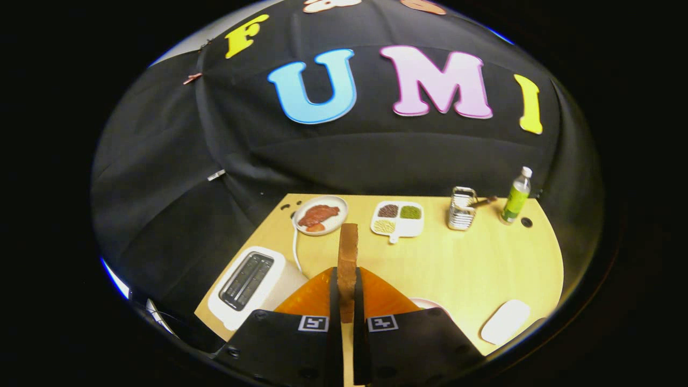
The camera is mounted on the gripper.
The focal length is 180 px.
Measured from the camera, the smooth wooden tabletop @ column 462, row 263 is 35 cm away.
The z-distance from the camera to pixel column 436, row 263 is 37 cm.
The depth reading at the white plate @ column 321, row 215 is 62 cm.
